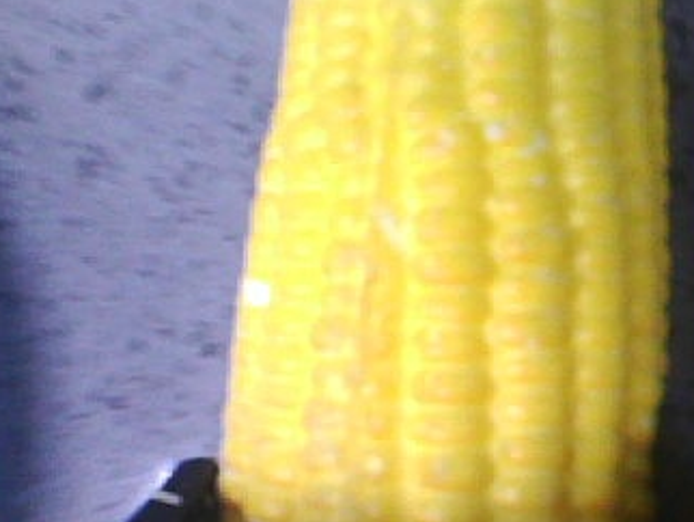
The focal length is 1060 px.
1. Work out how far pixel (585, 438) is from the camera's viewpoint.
9.7 centimeters
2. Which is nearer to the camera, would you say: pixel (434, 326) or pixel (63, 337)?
Pixel (434, 326)
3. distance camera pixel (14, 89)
18.8 centimeters
